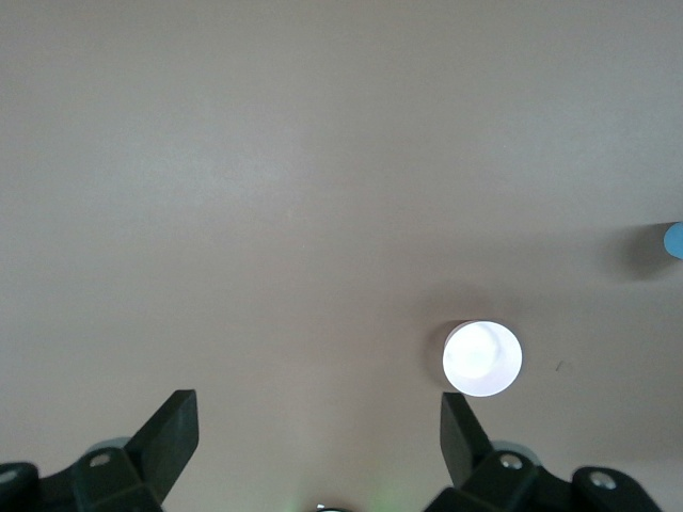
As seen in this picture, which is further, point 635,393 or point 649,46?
point 635,393

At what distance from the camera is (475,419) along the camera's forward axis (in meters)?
0.129

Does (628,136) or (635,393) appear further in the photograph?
(635,393)

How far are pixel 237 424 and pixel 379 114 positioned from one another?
0.553m

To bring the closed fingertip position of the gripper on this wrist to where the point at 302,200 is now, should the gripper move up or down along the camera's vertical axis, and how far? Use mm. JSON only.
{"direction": "up", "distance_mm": 156}

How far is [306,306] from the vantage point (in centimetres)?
66.4

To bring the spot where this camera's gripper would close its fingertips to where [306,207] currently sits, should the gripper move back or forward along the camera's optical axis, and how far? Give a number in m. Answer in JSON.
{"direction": "forward", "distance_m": 0.476}

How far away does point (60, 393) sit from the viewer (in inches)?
27.40

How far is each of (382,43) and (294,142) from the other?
0.193 metres

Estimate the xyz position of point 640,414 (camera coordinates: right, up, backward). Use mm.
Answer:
(490, -255, -678)

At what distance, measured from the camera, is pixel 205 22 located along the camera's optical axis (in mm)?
603

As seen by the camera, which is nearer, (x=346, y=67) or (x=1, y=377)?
(x=346, y=67)

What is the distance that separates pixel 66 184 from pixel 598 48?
827mm

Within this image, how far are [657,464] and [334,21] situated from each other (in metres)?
0.882

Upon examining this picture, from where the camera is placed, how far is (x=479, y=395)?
2.159ft

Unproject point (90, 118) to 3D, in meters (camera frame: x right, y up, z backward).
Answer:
(-0.390, 0.217, -0.627)

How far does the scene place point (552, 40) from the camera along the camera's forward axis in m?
0.595

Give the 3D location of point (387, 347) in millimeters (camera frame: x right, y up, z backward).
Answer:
(70, -140, -671)

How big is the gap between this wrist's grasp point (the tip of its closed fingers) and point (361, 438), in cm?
58.4

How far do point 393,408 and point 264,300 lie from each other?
279 millimetres

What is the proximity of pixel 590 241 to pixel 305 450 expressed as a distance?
57.4cm

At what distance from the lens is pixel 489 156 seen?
24.50 inches

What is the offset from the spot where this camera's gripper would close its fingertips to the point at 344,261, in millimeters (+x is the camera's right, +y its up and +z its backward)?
(9, 60, -487)

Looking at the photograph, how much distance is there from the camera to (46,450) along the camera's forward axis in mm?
713

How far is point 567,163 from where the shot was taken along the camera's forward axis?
2.038 feet
